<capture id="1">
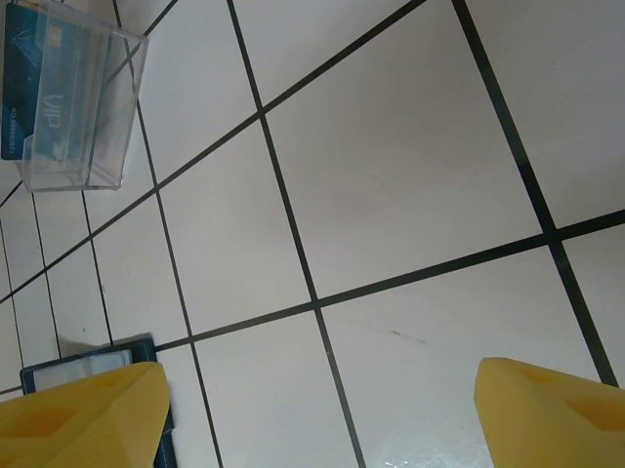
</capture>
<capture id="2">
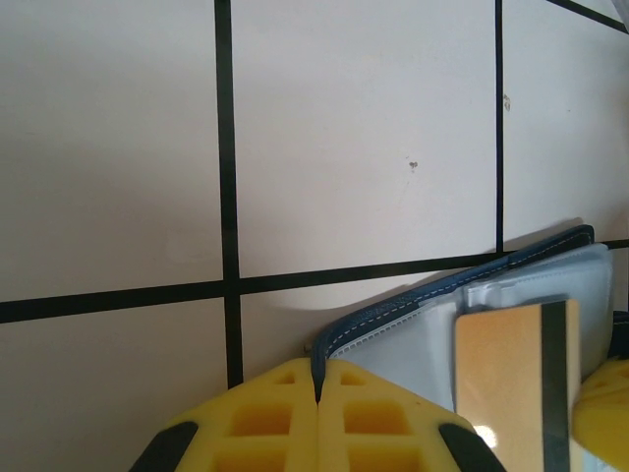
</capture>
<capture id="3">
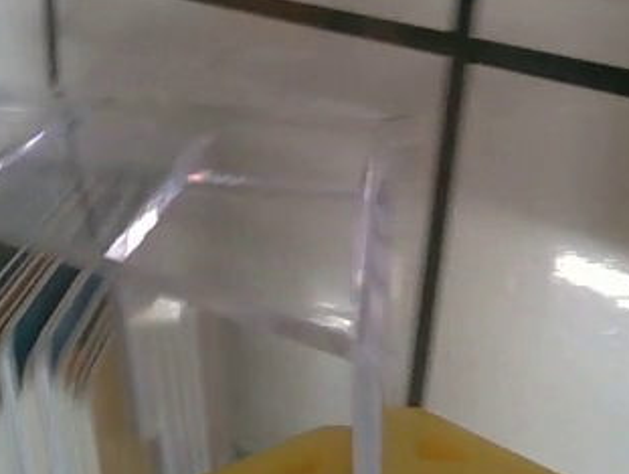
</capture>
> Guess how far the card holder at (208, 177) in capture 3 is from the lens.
About 0.150 meters from the camera.
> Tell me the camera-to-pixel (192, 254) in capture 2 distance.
I'd estimate 0.089 meters.
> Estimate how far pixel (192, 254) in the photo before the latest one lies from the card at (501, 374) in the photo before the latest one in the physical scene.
Roughly 0.106 meters.
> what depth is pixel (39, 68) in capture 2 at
Close to 0.074 meters.
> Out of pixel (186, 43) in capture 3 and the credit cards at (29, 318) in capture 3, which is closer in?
The credit cards at (29, 318) in capture 3.
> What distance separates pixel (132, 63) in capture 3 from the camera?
About 0.166 meters from the camera.
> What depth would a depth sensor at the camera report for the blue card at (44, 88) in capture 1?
Maybe 0.230 meters.
